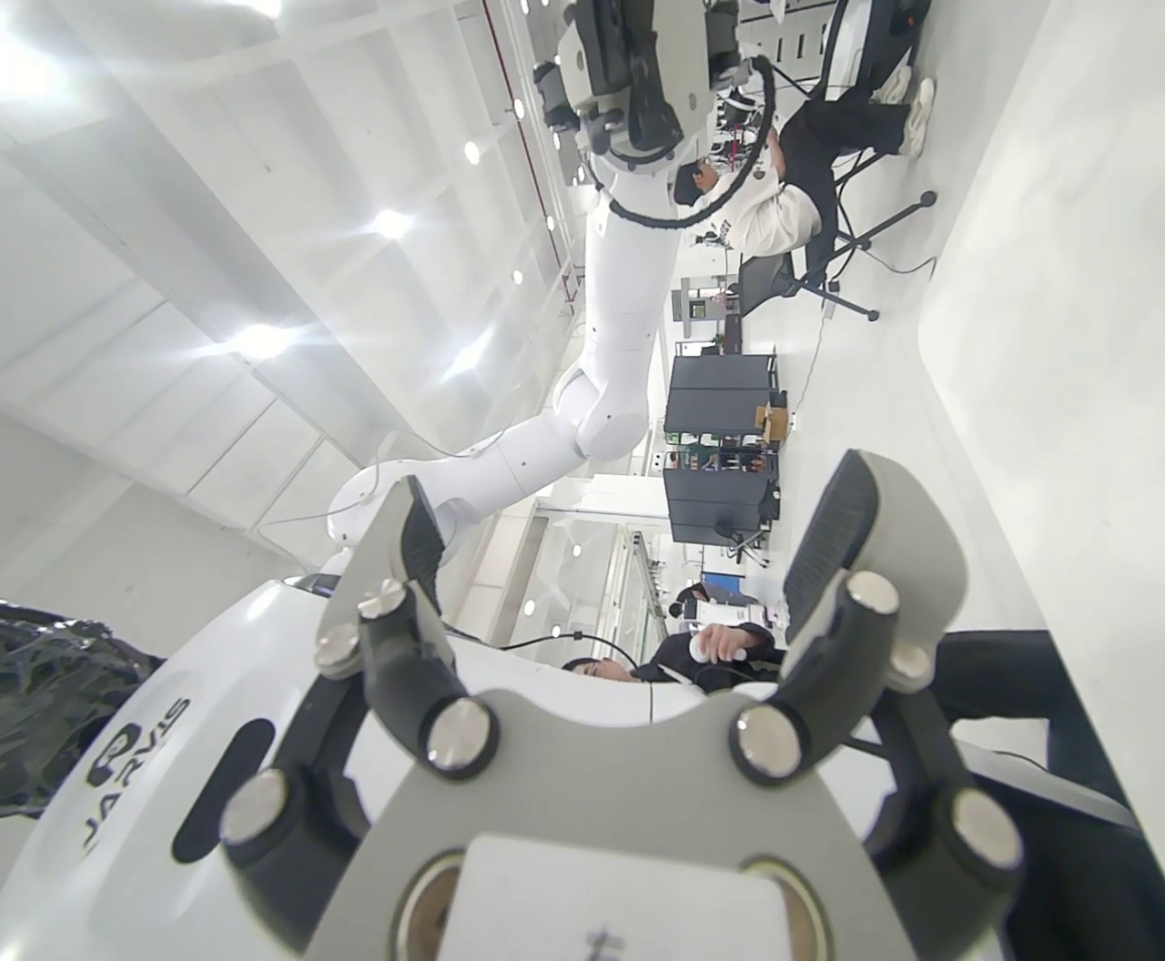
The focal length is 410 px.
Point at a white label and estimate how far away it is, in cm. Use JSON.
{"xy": [528, 899], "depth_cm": 4.5}
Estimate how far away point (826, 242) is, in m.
2.18
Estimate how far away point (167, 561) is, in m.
3.32
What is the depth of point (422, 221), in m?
4.14
